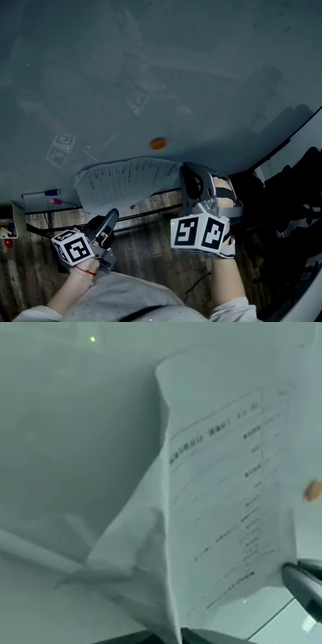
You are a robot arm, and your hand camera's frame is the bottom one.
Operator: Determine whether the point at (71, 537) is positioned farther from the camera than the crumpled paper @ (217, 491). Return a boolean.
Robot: false
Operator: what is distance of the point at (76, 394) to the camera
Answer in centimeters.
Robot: 8.6 cm
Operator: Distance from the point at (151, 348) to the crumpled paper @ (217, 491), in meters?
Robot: 0.100 m
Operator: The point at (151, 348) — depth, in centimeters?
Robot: 9.1 cm
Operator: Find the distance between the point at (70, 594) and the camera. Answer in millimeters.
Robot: 135 mm
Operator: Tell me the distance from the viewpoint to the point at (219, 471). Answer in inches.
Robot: 5.8 in
